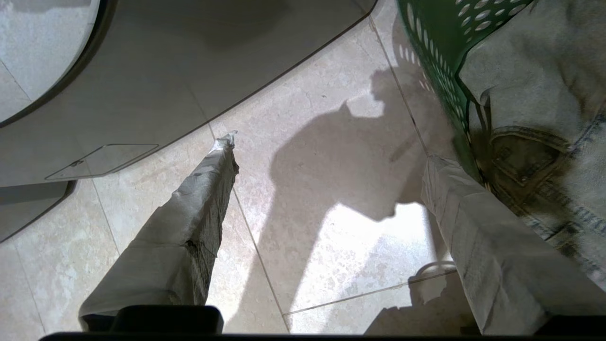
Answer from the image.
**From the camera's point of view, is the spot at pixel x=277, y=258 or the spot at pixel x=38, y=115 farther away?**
The spot at pixel x=277, y=258.

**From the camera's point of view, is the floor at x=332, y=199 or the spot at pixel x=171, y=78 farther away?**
The floor at x=332, y=199.

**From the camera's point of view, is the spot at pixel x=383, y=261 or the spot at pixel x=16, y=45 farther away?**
The spot at pixel x=383, y=261.

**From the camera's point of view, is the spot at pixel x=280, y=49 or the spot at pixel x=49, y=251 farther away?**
The spot at pixel x=49, y=251.

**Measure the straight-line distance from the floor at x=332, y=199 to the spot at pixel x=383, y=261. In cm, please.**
Approx. 14.7 cm.

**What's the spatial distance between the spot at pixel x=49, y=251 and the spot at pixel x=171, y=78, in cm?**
Approx. 69.9 cm.

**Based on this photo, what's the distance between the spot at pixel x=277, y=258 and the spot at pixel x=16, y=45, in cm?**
Approx. 49.6 cm.

